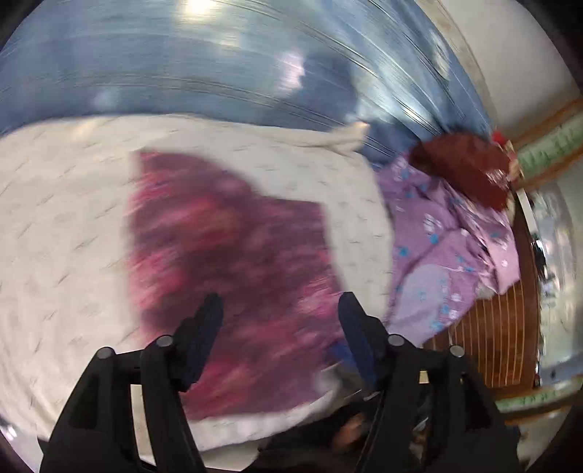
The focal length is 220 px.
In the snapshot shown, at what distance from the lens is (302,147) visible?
41.8cm

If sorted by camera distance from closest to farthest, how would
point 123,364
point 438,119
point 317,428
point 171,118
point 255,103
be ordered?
point 123,364, point 317,428, point 171,118, point 255,103, point 438,119

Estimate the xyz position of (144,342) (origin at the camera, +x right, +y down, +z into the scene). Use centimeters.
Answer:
(-15.2, 11.6, 19.2)

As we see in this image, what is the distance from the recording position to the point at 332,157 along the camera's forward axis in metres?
0.443

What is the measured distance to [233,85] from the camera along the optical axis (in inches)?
12.39

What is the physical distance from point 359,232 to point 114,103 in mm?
509

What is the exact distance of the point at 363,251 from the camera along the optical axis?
1.323 ft

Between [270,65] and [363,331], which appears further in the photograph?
[270,65]

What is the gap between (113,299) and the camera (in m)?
0.187

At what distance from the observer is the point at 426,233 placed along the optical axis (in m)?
0.412

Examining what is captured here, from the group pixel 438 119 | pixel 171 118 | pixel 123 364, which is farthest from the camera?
pixel 438 119

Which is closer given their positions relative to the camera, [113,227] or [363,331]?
[363,331]

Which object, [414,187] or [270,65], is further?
[414,187]

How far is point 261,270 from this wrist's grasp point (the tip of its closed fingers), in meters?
0.151

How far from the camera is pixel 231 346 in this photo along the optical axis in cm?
23.3

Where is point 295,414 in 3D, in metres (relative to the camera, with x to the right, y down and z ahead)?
(0.020, 0.264, 0.255)

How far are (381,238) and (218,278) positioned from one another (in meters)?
0.342

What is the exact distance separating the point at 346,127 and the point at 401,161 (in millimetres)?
213

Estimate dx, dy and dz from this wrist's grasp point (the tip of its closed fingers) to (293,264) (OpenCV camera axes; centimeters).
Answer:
(1.5, 0.2, 17.1)

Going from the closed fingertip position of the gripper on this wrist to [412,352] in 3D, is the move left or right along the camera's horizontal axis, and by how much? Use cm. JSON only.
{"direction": "right", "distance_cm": 5.1}

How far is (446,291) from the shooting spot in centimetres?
34.9

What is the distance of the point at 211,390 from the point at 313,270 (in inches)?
8.33

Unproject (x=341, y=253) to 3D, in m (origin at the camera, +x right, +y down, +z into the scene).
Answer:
(0.104, 0.028, 0.377)

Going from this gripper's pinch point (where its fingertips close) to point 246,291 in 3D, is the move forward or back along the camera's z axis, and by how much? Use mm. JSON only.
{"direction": "forward", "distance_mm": 130}

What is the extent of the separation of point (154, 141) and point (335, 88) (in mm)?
351

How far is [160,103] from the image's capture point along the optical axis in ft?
0.942

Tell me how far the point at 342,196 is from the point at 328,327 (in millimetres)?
249
